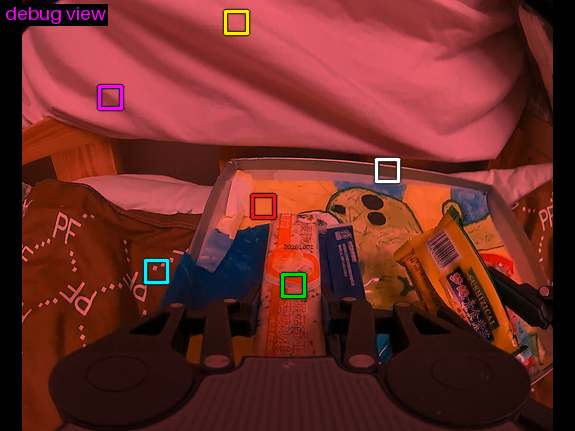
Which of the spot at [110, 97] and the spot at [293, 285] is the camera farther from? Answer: the spot at [110, 97]
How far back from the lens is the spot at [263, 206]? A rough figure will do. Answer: about 26 centimeters
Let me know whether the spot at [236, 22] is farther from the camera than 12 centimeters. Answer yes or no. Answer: yes
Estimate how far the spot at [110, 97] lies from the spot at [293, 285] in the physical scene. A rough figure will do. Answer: about 26 centimeters
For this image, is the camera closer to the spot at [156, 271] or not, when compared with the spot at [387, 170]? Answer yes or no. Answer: yes
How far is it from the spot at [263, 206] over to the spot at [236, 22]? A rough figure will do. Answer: about 20 centimeters
